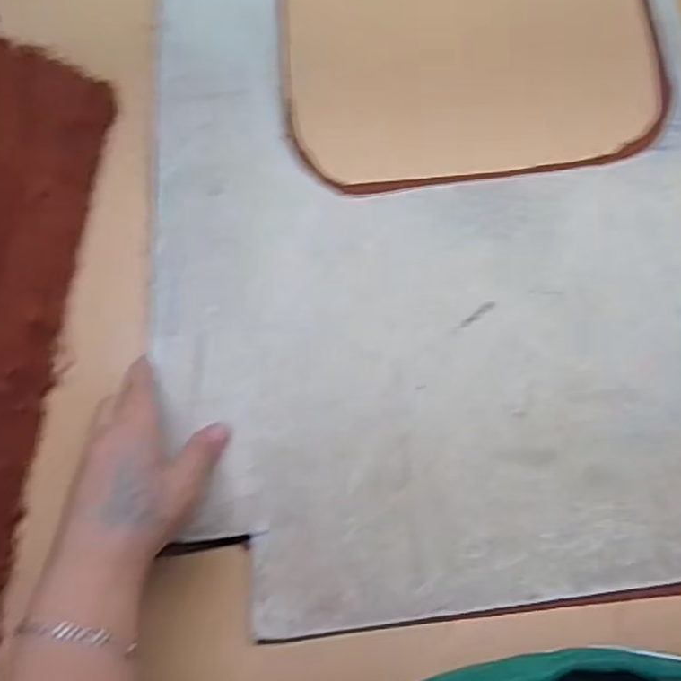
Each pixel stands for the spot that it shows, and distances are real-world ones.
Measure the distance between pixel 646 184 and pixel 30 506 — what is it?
0.442 metres

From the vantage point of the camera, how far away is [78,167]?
0.500 m

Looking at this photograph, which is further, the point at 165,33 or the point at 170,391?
the point at 165,33

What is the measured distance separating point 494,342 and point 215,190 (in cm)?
21.6

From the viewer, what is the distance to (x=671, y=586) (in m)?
0.345

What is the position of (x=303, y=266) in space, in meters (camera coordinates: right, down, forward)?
(-0.019, -0.049, 0.448)

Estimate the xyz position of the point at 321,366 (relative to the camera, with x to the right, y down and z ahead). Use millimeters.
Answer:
(-7, 16, 426)

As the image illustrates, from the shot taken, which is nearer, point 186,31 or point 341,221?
point 341,221

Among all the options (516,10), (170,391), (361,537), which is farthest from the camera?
(516,10)

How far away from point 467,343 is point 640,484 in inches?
5.34

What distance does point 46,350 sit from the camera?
0.463m

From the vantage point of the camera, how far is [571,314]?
405mm

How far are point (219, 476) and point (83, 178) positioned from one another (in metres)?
0.235

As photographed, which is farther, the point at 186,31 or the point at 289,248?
the point at 186,31

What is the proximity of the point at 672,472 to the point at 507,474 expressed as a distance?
100 millimetres

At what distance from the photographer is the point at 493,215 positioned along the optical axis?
0.437 m

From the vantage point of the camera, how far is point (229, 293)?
1.482 ft

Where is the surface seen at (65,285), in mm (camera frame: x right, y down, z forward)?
(-173, -36, 479)

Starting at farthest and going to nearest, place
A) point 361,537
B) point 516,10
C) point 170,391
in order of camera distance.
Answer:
point 516,10 > point 170,391 > point 361,537

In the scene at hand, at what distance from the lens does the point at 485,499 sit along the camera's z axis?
385 mm

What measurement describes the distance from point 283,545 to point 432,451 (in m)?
0.101

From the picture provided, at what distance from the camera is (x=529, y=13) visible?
0.505 meters

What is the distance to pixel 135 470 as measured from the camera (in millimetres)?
368
